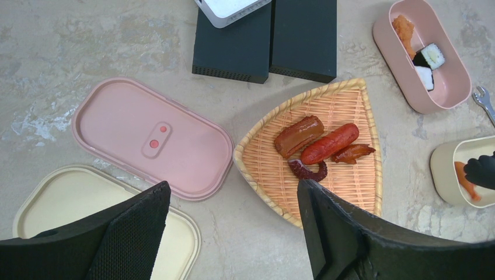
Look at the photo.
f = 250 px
The gripper is, relative to the red sausage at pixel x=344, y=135 in this image, on the left.
From the camera's view, the hand is located, with respect to the wicker tray at pixel x=337, y=101, on the left.
